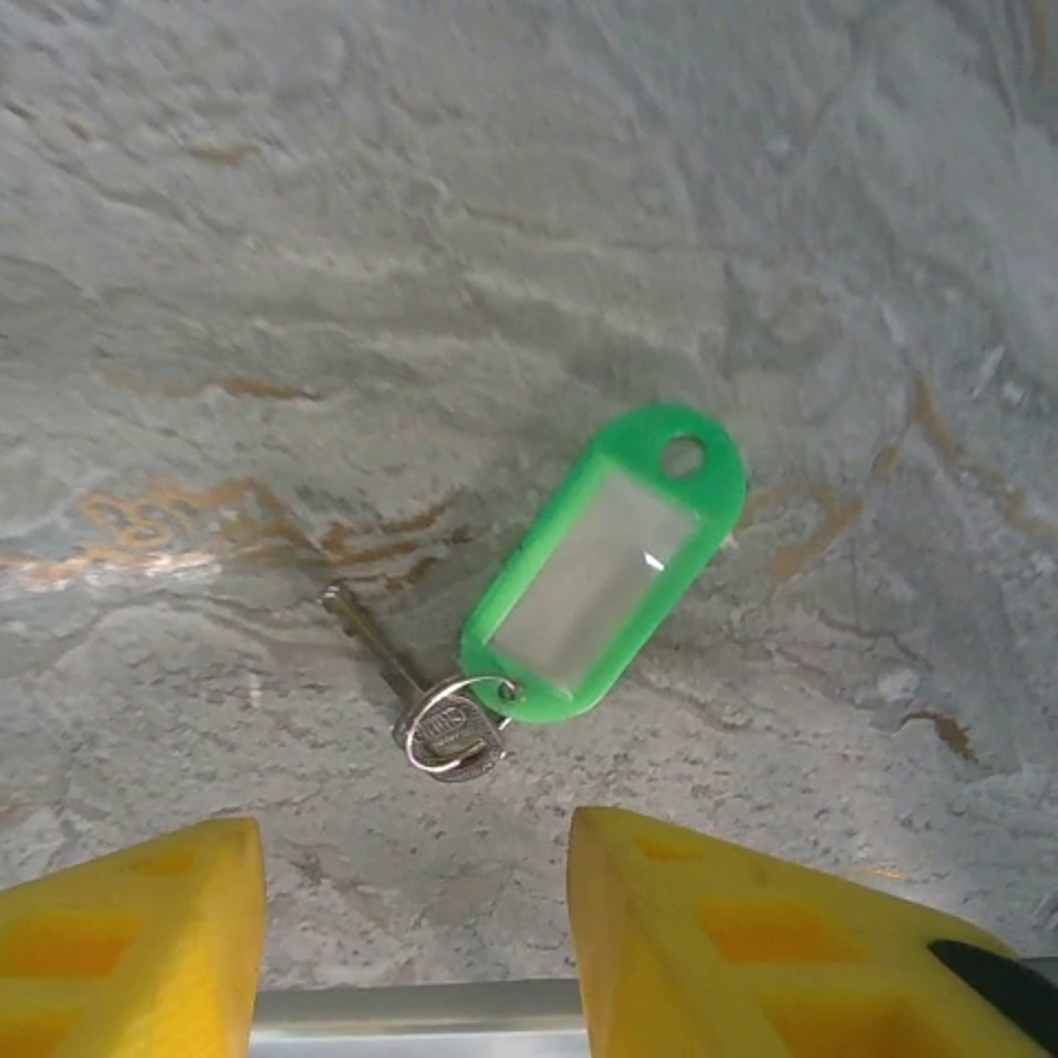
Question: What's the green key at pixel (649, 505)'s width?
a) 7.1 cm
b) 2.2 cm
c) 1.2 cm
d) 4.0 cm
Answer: b)

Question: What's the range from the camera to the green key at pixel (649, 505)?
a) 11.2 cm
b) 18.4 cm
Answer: a)

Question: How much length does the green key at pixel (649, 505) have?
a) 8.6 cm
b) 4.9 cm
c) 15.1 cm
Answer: b)

